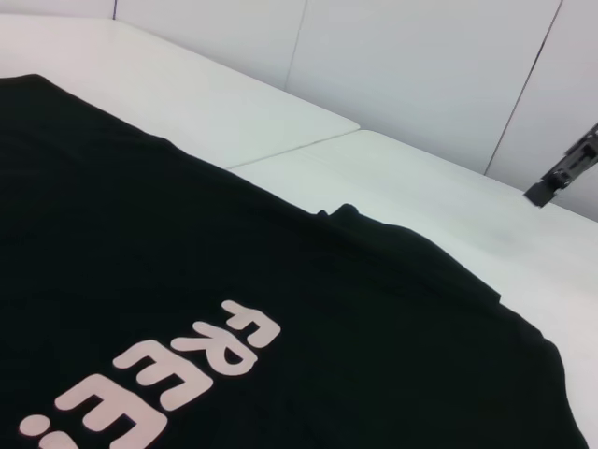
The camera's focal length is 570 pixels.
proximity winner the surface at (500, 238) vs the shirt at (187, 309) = shirt at (187, 309)
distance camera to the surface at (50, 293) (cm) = 35.3
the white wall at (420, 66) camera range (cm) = 84.6
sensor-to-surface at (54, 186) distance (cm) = 46.5
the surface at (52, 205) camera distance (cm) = 44.0
